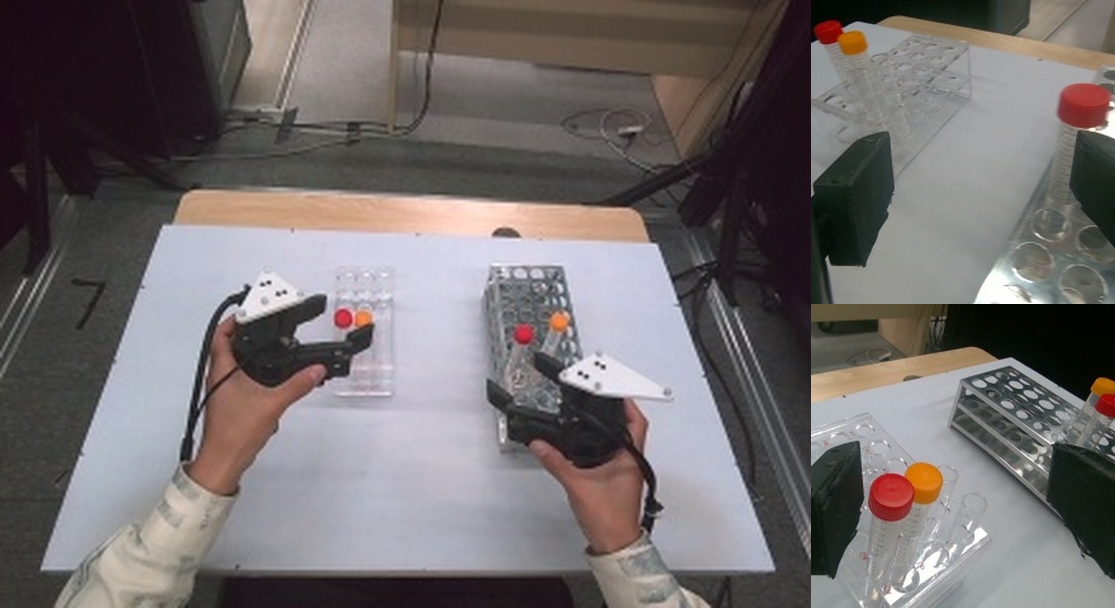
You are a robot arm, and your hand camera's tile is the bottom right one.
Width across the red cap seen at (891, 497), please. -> 2.0 cm.
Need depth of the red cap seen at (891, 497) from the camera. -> 12.4 cm.
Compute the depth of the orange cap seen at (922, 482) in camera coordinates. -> 14.2 cm.
